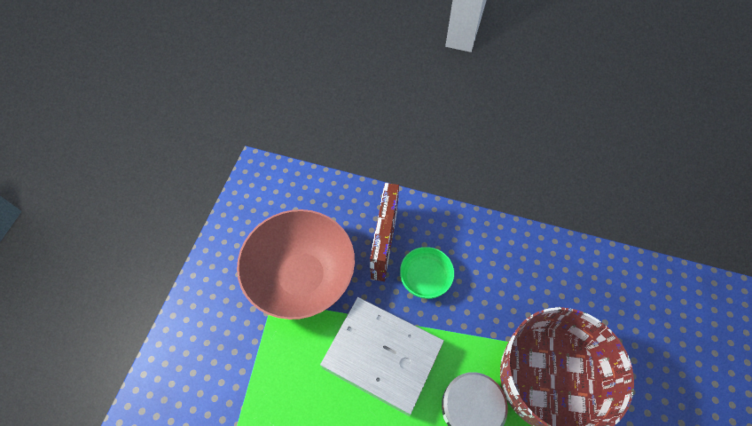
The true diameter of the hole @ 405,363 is 1.6 cm.
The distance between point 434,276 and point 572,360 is 23.0 cm.
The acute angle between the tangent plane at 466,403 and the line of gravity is 90°.
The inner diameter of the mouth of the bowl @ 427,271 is 7.8 cm.
